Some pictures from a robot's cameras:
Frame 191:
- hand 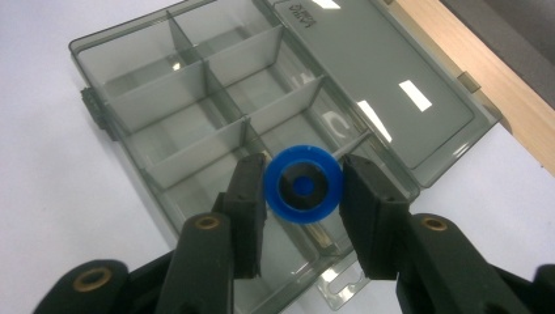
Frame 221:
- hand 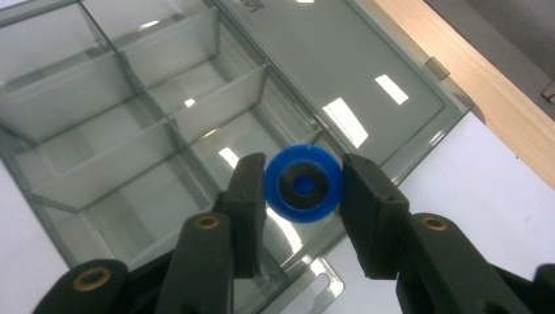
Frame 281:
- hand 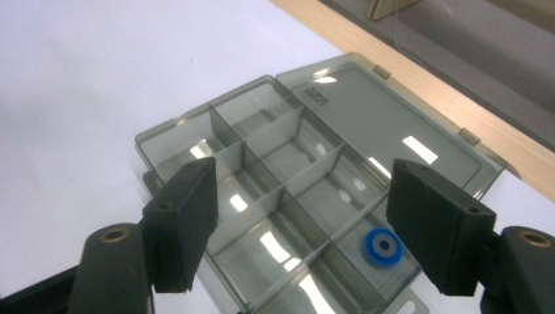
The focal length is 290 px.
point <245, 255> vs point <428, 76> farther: point <428, 76>
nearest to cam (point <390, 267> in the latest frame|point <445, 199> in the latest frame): point <445, 199> in the latest frame
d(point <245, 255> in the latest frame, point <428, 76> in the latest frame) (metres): 0.34
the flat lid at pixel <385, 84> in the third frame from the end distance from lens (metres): 0.25
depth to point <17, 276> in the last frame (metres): 0.19
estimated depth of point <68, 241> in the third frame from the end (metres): 0.17
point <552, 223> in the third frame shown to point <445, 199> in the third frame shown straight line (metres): 0.27
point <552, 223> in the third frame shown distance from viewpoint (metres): 0.25
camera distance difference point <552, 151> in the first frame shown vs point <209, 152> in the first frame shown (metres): 0.10
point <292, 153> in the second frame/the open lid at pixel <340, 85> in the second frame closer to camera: point <292, 153> in the second frame
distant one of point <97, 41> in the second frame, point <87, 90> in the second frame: point <97, 41> in the second frame
